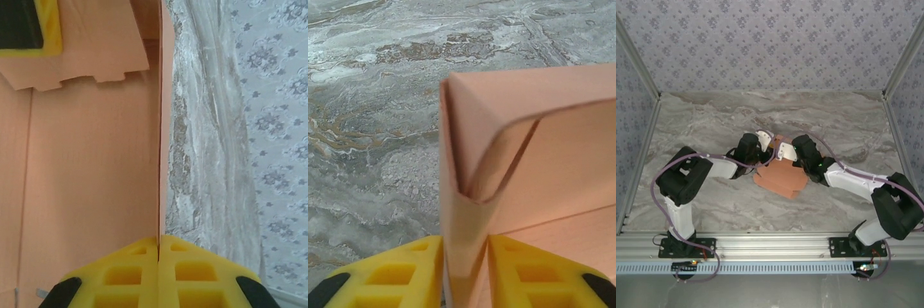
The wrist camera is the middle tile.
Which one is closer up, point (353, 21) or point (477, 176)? point (477, 176)
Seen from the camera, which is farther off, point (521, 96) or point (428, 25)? point (428, 25)
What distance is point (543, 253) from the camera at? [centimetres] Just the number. 7.4
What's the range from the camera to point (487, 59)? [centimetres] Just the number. 23.8
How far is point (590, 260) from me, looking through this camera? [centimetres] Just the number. 14.5
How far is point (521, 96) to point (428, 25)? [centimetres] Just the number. 23.0
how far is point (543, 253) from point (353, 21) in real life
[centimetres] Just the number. 26.7
